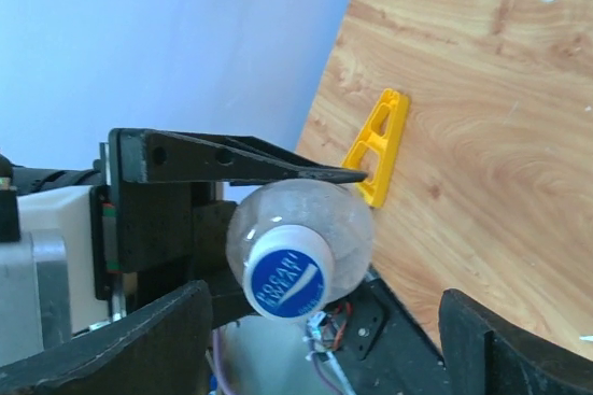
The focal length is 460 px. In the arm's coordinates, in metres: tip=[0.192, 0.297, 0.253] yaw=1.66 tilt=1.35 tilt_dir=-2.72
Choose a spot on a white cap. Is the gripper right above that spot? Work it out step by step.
White cap: at (287, 277)
Where the gripper would land: (330, 292)
Offset right in the image ≈ -0.008 m
Offset up in the image ≈ 0.006 m
Image right, in the arm's axes = (cos(yaw), sin(yaw)) = (cos(1.66), sin(1.66)) = (-0.089, 0.996)
Image up, in the arm's axes = (-sin(yaw), cos(yaw)) = (-0.996, -0.089)
Move = offset right × image right + offset up × image up = -0.008 × (-0.089, 0.996) + 0.006 × (-0.996, -0.089) = (-0.005, -0.009) m
Goal = tip + move = (0.192, 0.297) + (-0.005, -0.009) = (0.187, 0.288) m
Distance to move = √((-0.005)² + (-0.009)²) = 0.010 m
Lined up (within 0.02 m)? 0.010 < 0.02, so yes
